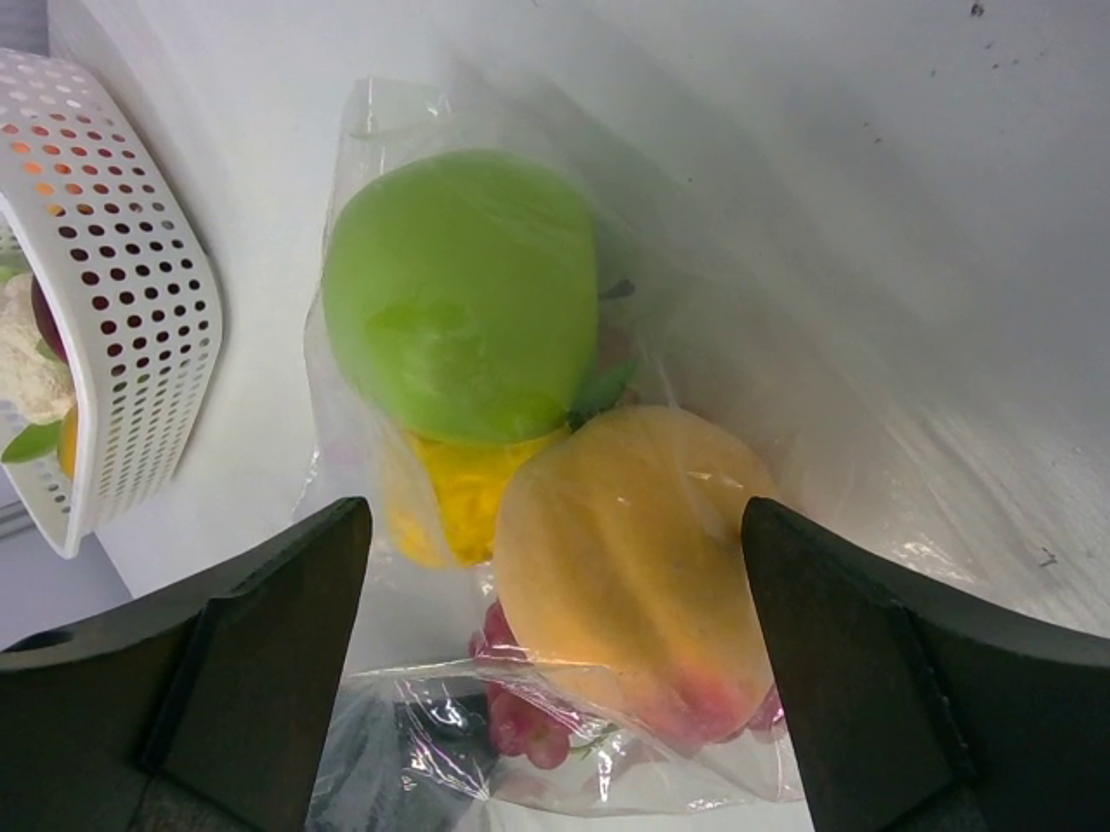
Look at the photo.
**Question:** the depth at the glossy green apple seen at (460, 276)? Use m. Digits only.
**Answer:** 0.158

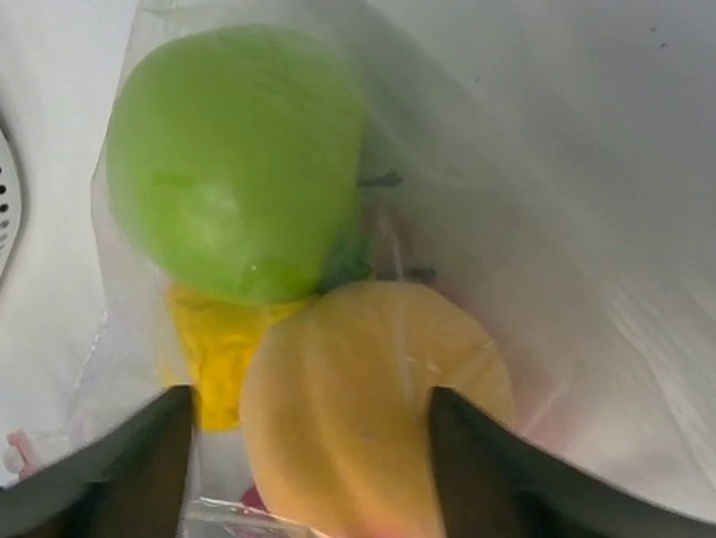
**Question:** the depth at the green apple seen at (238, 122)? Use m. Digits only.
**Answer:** 0.151

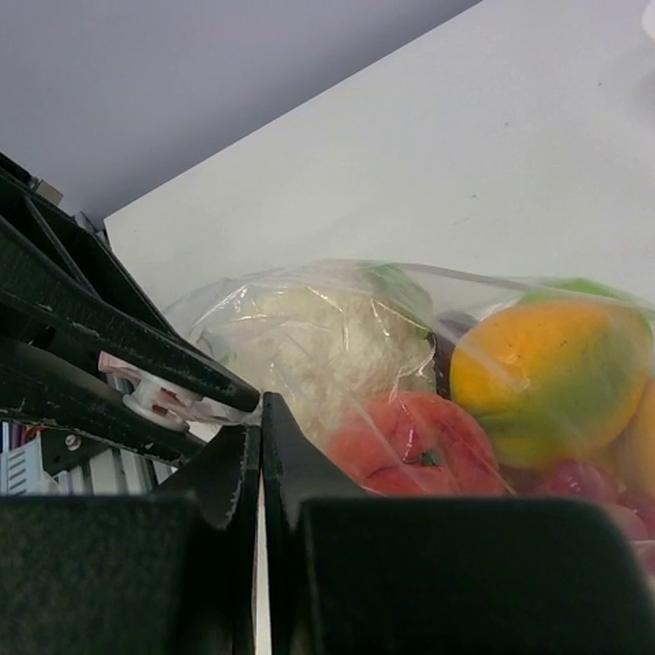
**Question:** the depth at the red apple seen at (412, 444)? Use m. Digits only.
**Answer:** 0.192

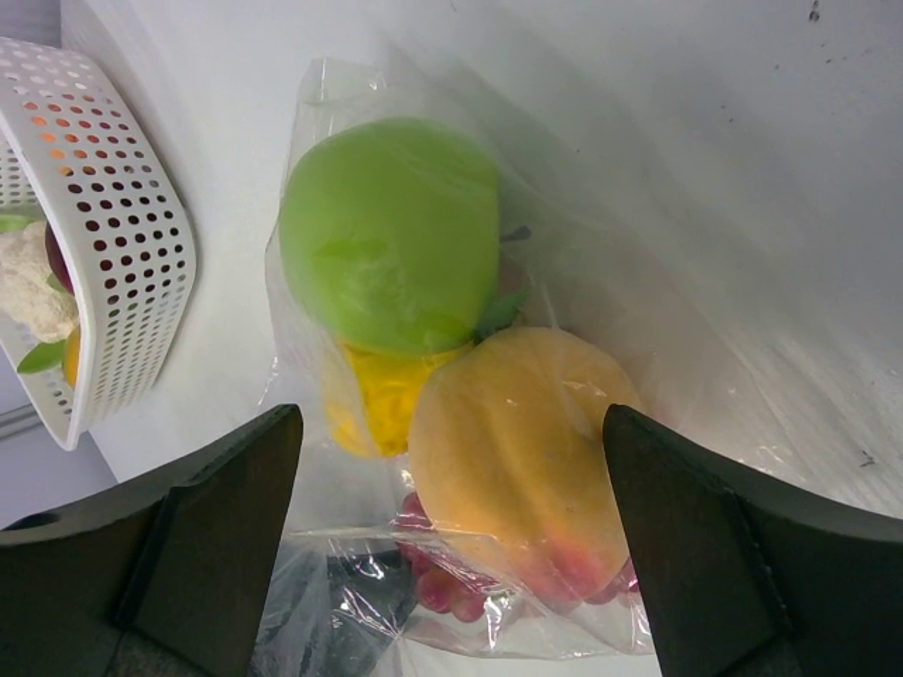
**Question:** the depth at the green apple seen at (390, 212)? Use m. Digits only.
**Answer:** 0.160

